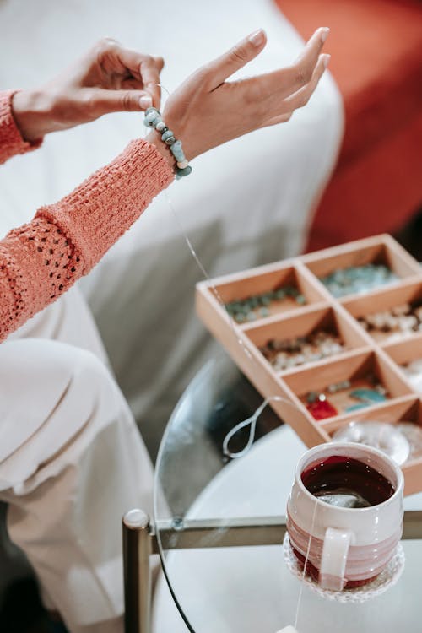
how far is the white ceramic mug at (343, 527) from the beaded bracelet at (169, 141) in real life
0.39m.

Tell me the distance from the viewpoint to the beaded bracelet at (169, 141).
1.10m.

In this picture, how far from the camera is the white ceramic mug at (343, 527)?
0.96m.

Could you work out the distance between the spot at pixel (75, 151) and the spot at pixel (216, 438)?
0.51m.

